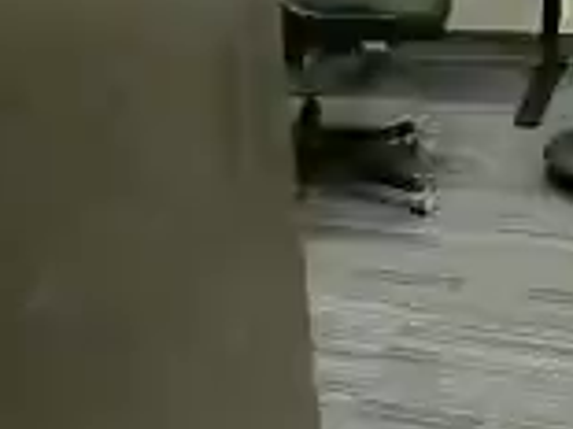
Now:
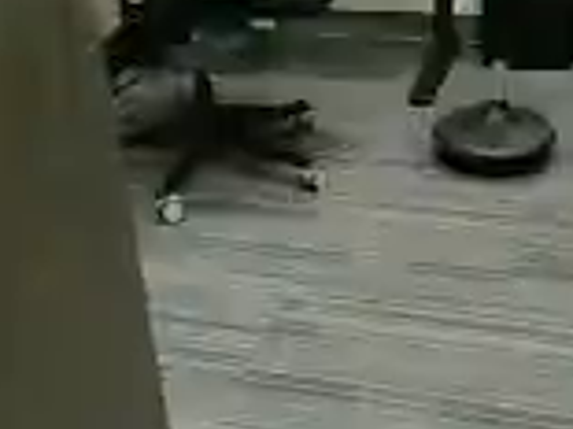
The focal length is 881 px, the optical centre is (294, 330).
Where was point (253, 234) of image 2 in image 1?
[363, 259]
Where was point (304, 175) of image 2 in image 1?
[413, 198]
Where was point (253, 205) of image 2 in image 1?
[362, 229]
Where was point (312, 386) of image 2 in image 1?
[431, 417]
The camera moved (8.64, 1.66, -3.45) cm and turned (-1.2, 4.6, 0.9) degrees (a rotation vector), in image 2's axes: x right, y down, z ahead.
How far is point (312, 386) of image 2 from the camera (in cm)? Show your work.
In image 1: (431, 417)
Lens distortion: small
With the camera's turn undone = (431, 417) rotated by (1.2, -4.6, -0.9) degrees = (360, 396)
Disparity in x = 360 - 312 = 48 px
Pixels from centre = 360 - 294 = 66 px
Depth = (focal length * move right - pixels from centre * move ahead) / disparity = (881 * 8.64 - 66 * (-3.45)) / 48 = (7611.84 - (-227.7)) / 48 = 7839.54 / 48 = 163.3 cm
